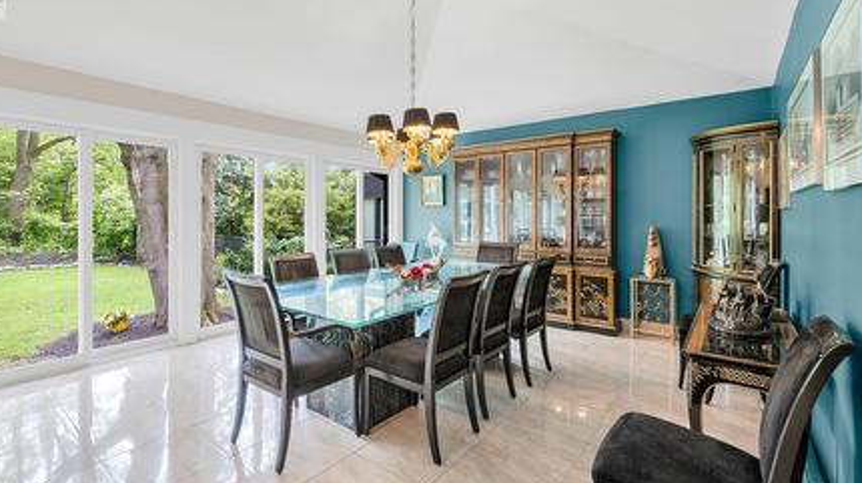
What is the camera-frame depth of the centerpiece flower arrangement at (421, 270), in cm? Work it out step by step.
Edges: (393, 271), (443, 261)
True size parallel to the image plane ≈ 39.1 cm
Size in the image = √((443 − 393)² + (271 − 261)²) = 51 px
Focal length ≈ 420 px
Distance from the camera = focal length × true size ÷ size in the image = 420 × 39.1 ÷ 51 = 322.0 cm
